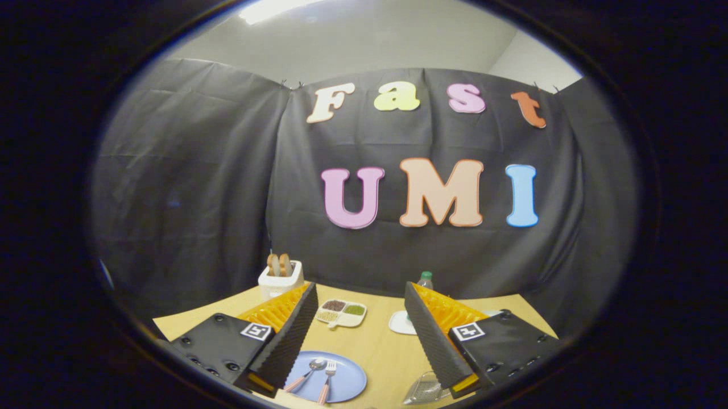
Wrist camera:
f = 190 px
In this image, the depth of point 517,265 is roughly 56.1 centimetres.
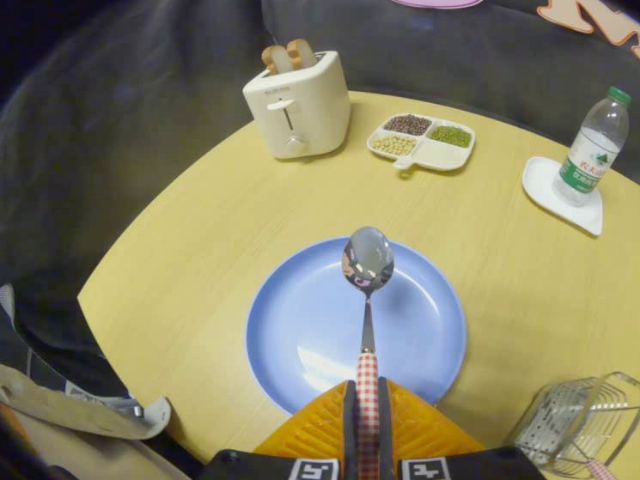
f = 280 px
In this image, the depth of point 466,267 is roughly 27.4 centimetres.
